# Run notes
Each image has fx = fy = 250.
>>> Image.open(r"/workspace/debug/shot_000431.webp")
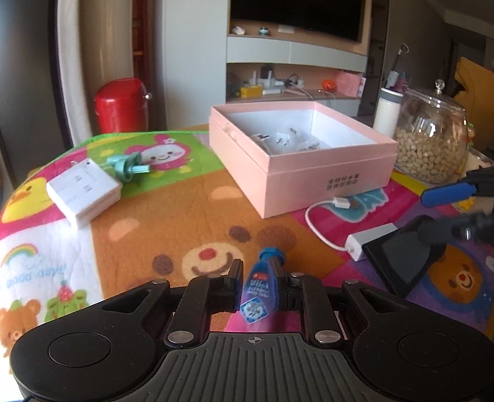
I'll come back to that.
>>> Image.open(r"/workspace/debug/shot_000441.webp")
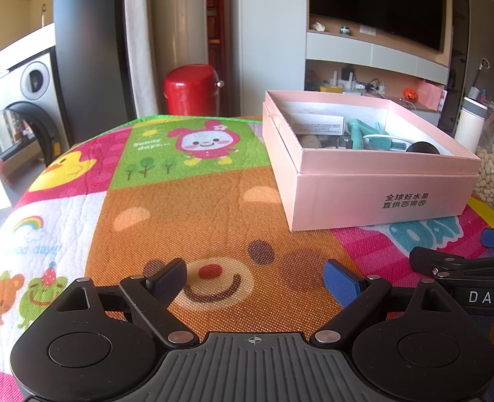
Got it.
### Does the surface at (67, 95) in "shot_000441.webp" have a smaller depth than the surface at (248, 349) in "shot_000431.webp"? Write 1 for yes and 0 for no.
0

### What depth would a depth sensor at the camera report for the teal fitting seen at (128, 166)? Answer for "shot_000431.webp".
29.7 cm

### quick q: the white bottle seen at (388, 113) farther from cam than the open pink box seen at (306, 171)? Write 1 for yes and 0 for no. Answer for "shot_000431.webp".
1

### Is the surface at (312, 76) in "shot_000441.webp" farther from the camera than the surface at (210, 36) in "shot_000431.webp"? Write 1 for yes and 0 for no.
1

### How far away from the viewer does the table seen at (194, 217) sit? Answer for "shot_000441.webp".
20.6 cm

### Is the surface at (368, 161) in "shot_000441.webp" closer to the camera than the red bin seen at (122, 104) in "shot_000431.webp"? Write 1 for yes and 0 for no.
1

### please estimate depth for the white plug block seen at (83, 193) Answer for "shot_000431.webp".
22.8 cm

